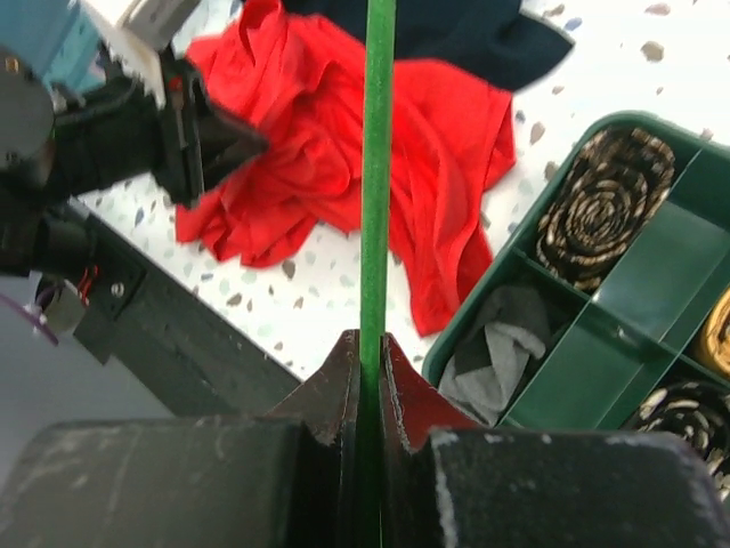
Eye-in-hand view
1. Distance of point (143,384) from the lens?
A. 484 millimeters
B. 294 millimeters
A
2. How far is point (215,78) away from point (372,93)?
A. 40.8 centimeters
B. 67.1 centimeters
A
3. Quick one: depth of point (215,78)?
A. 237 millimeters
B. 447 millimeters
B
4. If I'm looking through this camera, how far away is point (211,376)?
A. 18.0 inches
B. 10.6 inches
A
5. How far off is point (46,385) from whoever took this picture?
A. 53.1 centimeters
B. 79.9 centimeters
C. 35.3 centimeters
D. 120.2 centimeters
A
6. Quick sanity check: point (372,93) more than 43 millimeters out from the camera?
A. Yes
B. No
A
